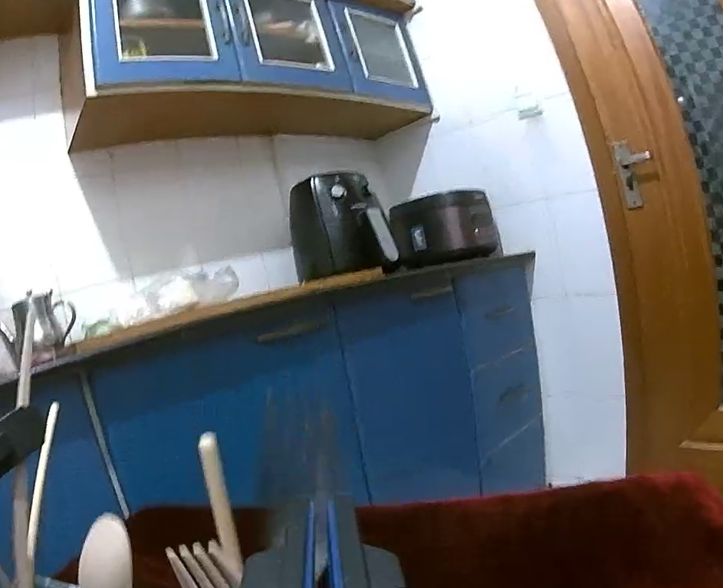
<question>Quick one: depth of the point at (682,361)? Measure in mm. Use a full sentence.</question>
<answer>Looking through the camera, the point at (682,361) is about 1054mm away.</answer>
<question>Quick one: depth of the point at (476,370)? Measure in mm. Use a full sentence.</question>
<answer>Looking through the camera, the point at (476,370) is about 1173mm away.</answer>
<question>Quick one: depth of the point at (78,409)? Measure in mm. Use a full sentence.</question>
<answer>Looking through the camera, the point at (78,409) is about 559mm away.</answer>
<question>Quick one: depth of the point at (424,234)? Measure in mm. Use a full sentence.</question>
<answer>Looking through the camera, the point at (424,234) is about 1329mm away.</answer>
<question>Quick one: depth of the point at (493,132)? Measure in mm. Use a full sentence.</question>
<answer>Looking through the camera, the point at (493,132) is about 1399mm away.</answer>
